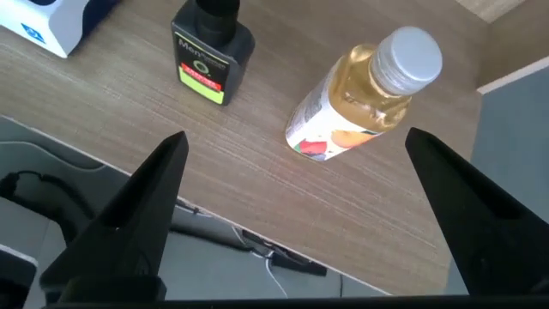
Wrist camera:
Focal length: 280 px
camera to the spot at 244,43 distance pls
(in m) No need to be exact.

0.23 m

Looking at this photo, what's the depth of the pump bottle at 210,47? (in m) No need to be exact.

0.22 m

I want to know how far the spot at 449,70 is from the camera. (in m) No need to be exact.

0.42 m

Measured from the camera, is the spot at 355,233 farther than the yellow bottle at 369,98? Reply YES or NO.

YES

